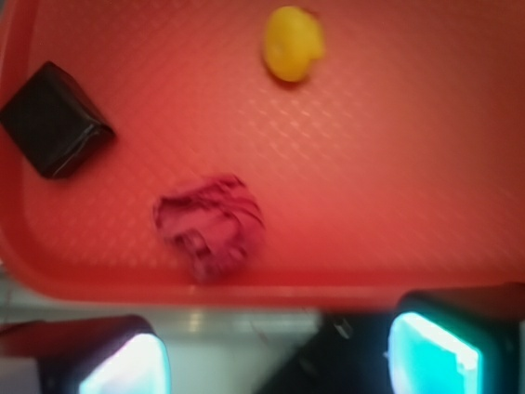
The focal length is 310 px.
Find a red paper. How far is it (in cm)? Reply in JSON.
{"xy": [209, 225], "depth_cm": 13.3}
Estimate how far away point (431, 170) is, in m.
0.175
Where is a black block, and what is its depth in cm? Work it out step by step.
Location: (55, 118)
Opposite edges: (22, 86), (86, 160)
Apparent span = √((86 - 22)² + (160 - 86)²) = 98 px
True span ≈ 5.2 cm
Depth = focal length · true span / apparent span = 310 · 5.2 / 98 = 16.4 cm
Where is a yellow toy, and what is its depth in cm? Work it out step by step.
Location: (292, 42)
Opposite edges: (263, 44), (324, 44)
Apparent span = 324 - 263 = 61 px
True span ≈ 3.2 cm
Depth = focal length · true span / apparent span = 310 · 3.2 / 61 = 16.3 cm
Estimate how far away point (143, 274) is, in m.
0.169
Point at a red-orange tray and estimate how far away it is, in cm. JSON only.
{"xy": [445, 185], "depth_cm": 17.6}
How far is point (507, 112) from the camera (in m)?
0.174
